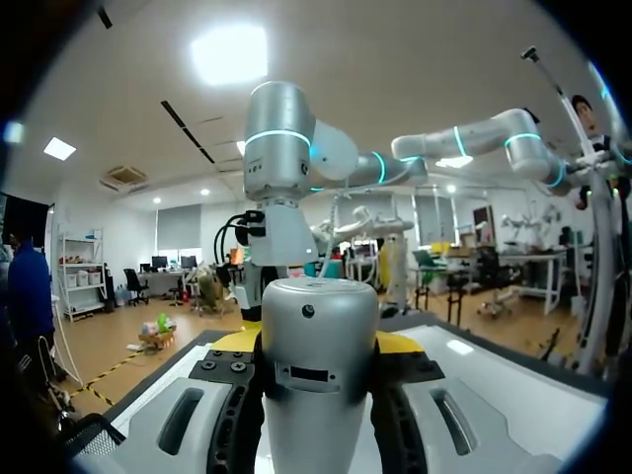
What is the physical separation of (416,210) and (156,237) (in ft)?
21.67

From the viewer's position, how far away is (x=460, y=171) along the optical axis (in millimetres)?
3694

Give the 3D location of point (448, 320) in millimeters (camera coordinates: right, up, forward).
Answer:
(1253, -746, 1681)

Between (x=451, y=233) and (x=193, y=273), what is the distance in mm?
5744

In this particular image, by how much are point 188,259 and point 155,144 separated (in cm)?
322.6

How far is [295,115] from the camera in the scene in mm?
254

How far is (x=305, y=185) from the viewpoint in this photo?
10.78 inches

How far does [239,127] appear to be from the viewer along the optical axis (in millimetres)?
2260

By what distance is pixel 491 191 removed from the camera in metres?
3.88

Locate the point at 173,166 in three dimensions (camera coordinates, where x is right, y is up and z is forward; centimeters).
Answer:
(-258.6, 136.9, 280.8)

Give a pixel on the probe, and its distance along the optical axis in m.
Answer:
(318,364), 0.069 m

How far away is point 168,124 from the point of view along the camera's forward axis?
5.687 ft

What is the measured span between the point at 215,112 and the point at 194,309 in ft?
11.40

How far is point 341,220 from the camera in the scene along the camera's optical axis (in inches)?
188.95

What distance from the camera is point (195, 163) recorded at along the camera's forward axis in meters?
2.94

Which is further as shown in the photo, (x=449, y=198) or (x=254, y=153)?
(x=449, y=198)

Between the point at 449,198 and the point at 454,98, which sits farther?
the point at 449,198

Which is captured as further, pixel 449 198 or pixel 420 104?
pixel 449 198
